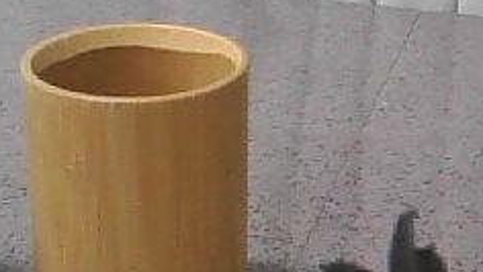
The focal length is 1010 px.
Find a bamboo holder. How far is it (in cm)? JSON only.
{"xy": [136, 105], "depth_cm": 33.7}
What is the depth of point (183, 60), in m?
0.407
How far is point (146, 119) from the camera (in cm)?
34.0
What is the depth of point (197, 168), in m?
0.355
